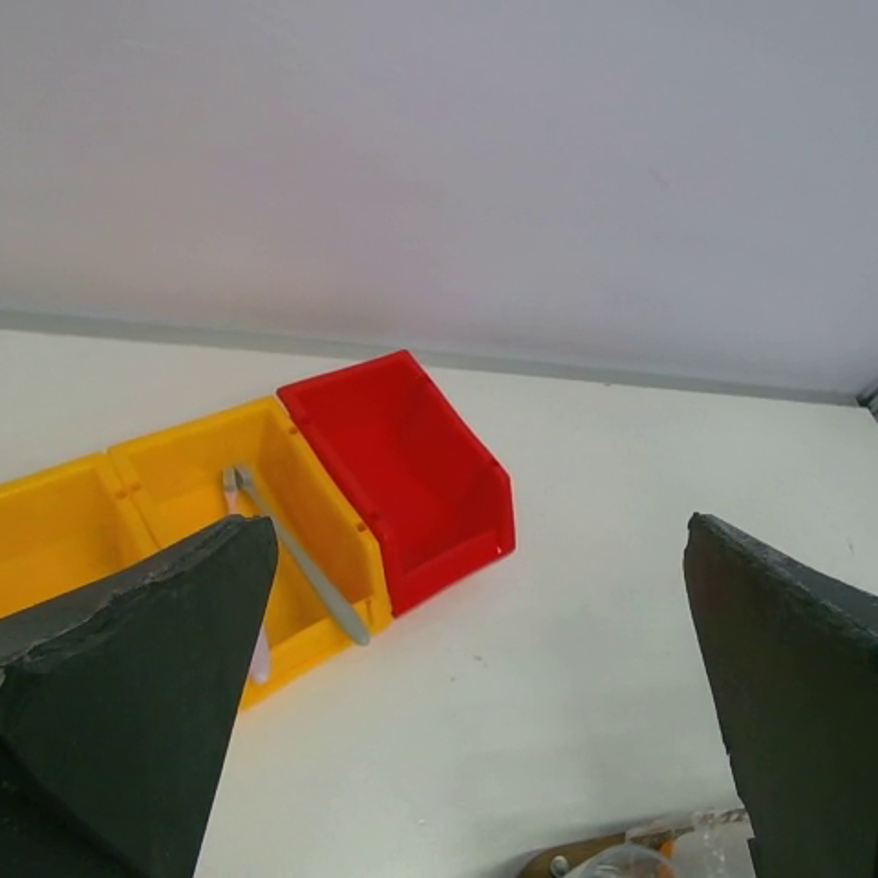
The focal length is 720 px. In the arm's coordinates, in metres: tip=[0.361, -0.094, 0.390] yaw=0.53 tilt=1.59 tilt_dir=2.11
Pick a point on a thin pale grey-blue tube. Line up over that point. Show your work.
Thin pale grey-blue tube: pixel (339, 608)
Spot straight below the gripper: (257, 864)
Offset right in the picture ≈ 0.017 m
Offset up in the picture ≈ 0.140 m
Picture right, in the arm's axes = (cos(yaw), sin(yaw)) = (cos(0.53), sin(0.53)) = (0.863, 0.506)
Picture up, in the arm's axes = (-sin(yaw), cos(yaw)) = (-0.506, 0.863)
Move = offset right × picture right + offset up × picture up = 0.017 × (0.863, 0.506) + 0.140 × (-0.506, 0.863) = (-0.056, 0.129) m
Goal = tip + move = (0.361, -0.094) + (-0.056, 0.129) = (0.305, 0.035) m
Distance to move = √((-0.056)² + 0.129²) = 0.141 m
Already lined up (within 0.02 m)? 0.141 ≥ 0.02, so no
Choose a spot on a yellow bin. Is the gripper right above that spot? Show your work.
Yellow bin: pixel (172, 467)
Spot straight below the gripper: (257, 864)
Offset right in the picture ≈ -0.109 m
Offset up in the picture ≈ 0.220 m
Picture right, in the arm's axes = (cos(yaw), sin(yaw)) = (cos(0.53), sin(0.53)) = (0.863, 0.506)
Picture up, in the arm's axes = (-sin(yaw), cos(yaw)) = (-0.506, 0.863)
Move = offset right × picture right + offset up × picture up = -0.109 × (0.863, 0.506) + 0.220 × (-0.506, 0.863) = (-0.205, 0.135) m
Goal = tip + move = (0.361, -0.094) + (-0.205, 0.135) = (0.156, 0.041) m
Distance to move = √((-0.205)² + 0.135²) = 0.245 m
Lined up (within 0.02 m)? 0.245 ≥ 0.02, so no
